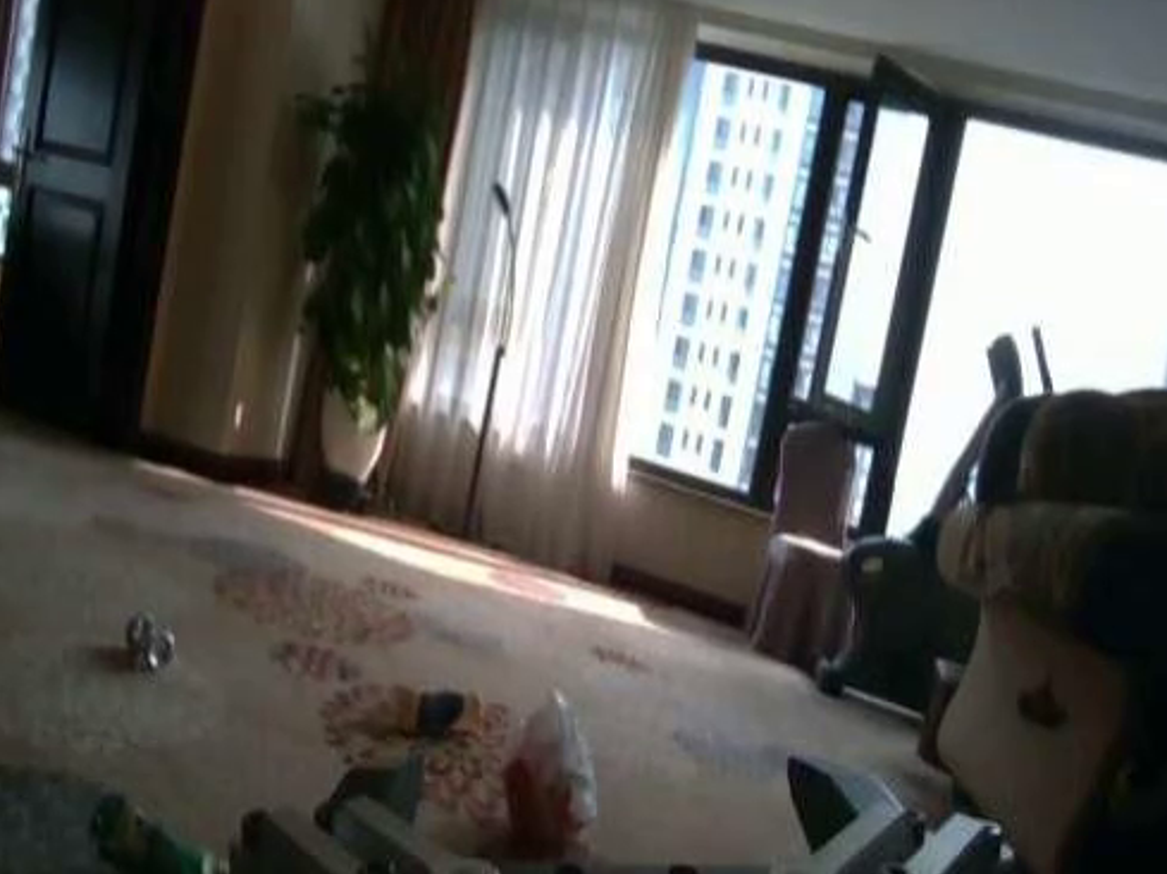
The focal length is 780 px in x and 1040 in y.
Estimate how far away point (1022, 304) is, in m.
3.98
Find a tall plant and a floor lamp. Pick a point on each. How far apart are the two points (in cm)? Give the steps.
Tall plant: at (371, 230), depth ≈ 356.1 cm
Floor lamp: at (502, 199), depth ≈ 398.4 cm
Difference across the image ≈ 61.6 cm
Depth difference = 398.4 - 356.1 = 42.3 cm
Straight-line distance = √(difference across the image² + depth difference²) = √(61.6² + 42.3²) = 74.7 cm
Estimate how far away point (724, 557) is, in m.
4.07
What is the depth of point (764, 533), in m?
4.04
